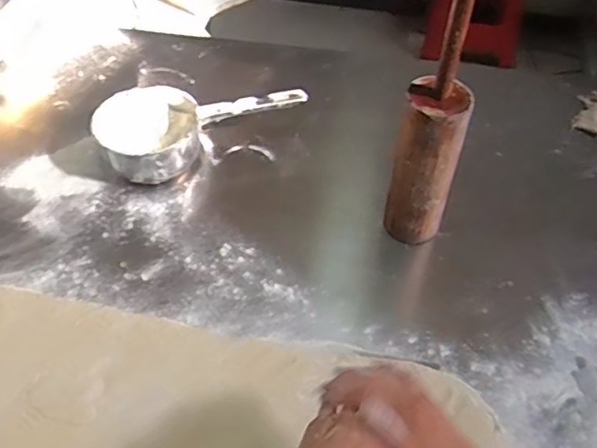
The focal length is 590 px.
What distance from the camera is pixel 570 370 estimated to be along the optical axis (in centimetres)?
76.5

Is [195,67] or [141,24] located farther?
[141,24]

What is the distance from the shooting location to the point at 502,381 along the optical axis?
29.65 inches

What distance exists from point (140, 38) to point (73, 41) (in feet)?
0.522

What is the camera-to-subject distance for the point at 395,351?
2.528ft

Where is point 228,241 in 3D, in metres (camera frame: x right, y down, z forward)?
(-0.104, 0.025, 0.878)

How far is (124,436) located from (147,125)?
50.6cm

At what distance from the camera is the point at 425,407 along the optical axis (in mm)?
518

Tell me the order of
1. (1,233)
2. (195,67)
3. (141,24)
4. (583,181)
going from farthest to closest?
(141,24), (195,67), (583,181), (1,233)

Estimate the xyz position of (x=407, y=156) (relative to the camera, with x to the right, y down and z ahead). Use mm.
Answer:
(140, -87, 760)

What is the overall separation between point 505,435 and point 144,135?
0.676m

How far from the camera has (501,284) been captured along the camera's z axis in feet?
2.808

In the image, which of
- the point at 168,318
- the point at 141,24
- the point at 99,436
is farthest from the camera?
the point at 141,24

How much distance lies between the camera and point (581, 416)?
725mm

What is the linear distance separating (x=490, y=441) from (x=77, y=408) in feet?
1.586

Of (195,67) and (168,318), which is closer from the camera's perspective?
(168,318)

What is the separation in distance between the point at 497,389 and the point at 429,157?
0.299m

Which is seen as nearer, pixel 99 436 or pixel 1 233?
pixel 99 436

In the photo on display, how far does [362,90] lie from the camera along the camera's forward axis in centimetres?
122.6

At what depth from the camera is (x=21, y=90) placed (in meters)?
1.137

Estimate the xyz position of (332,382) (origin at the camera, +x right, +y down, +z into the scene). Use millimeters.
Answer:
(31, 144, 544)

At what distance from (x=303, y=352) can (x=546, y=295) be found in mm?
359

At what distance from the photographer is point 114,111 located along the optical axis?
36.76 inches
